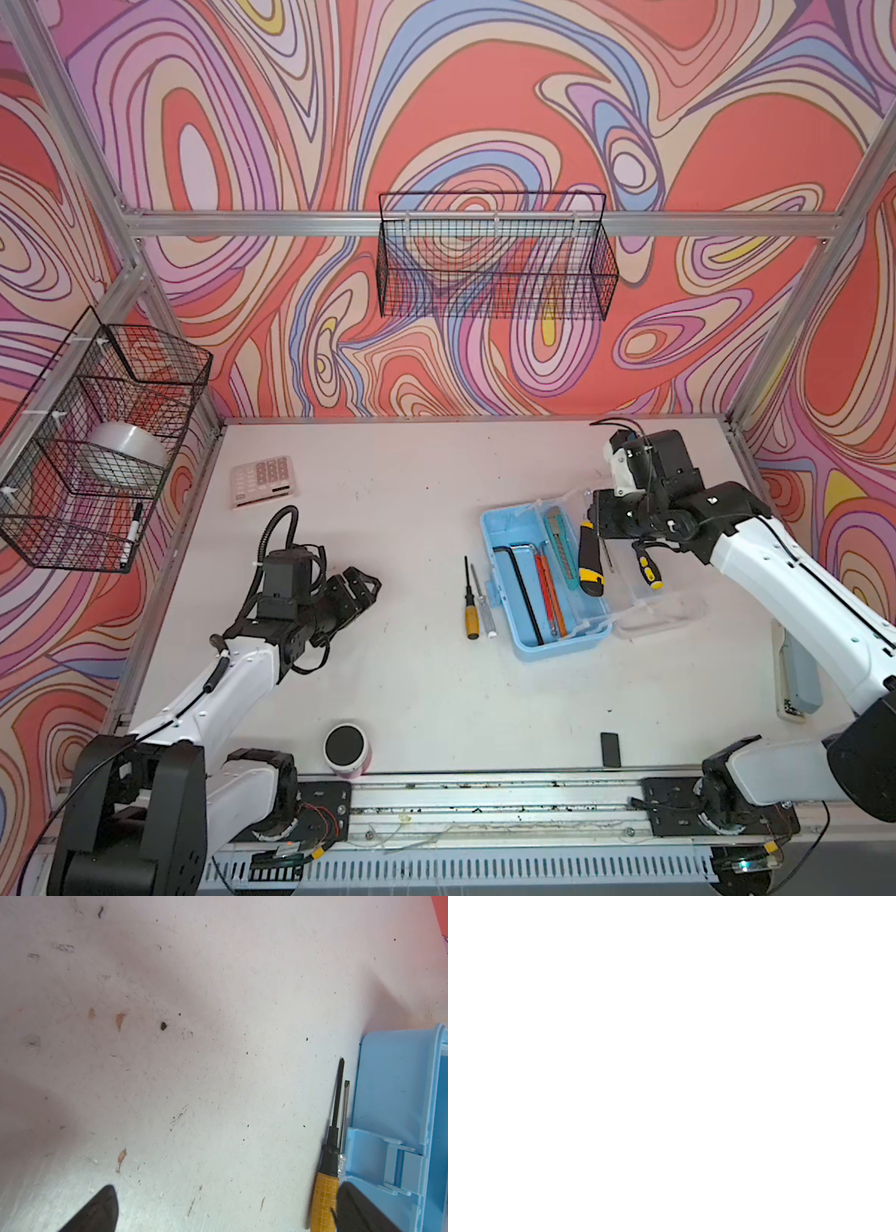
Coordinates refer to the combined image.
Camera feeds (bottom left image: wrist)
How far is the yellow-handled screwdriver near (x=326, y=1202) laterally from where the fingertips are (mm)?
My estimate is 93mm right.
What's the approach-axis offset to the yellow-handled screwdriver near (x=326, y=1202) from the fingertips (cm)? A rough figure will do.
9cm forward.
